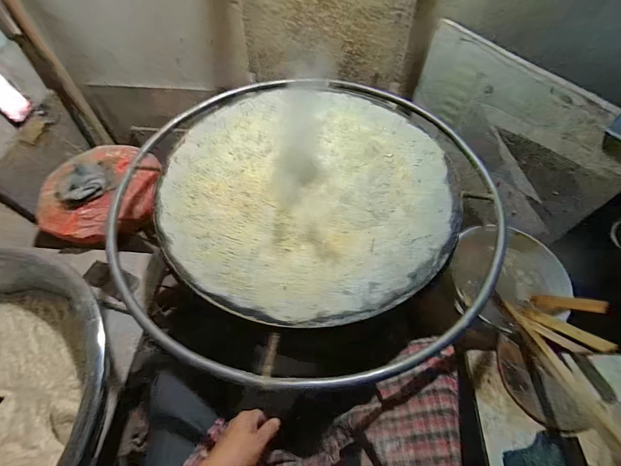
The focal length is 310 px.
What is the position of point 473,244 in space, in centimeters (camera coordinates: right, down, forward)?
(42.7, 3.0, 80.1)

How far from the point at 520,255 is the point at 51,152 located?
4.841ft

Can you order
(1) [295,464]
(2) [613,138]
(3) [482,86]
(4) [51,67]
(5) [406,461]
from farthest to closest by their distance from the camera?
(4) [51,67], (3) [482,86], (2) [613,138], (1) [295,464], (5) [406,461]

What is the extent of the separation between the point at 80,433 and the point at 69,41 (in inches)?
44.61

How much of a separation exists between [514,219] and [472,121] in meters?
0.32

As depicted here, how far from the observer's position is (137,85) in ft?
3.69

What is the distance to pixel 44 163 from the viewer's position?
40.08 inches

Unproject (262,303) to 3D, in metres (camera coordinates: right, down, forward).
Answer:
(-0.081, 0.119, 0.524)

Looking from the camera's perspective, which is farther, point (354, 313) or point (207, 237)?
point (207, 237)

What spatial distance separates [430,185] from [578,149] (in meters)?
0.40

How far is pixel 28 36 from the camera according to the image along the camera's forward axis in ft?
3.08

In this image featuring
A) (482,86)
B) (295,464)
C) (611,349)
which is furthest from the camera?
(482,86)

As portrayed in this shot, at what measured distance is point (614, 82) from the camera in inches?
23.93

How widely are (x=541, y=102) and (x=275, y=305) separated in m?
0.79

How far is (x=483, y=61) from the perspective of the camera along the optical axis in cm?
81.4

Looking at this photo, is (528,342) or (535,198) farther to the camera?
(535,198)

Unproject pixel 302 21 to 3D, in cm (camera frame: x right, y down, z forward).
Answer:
(-2.3, -61.2, 89.0)

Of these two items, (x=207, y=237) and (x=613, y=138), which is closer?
(x=207, y=237)

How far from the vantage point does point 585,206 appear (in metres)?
0.77

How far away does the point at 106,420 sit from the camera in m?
0.62

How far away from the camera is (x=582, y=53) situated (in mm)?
680

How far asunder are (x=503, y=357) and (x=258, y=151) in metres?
0.69

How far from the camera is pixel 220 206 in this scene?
63.2cm
